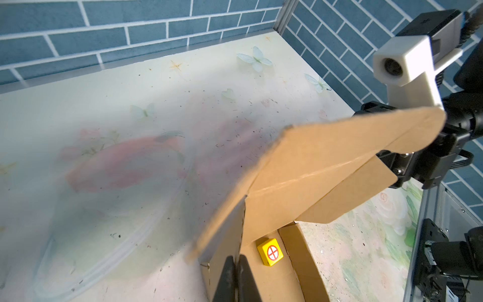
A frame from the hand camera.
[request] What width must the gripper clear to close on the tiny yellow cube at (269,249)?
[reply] Just about 3.4 cm.
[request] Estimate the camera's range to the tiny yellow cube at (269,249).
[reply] Around 27.2 cm.
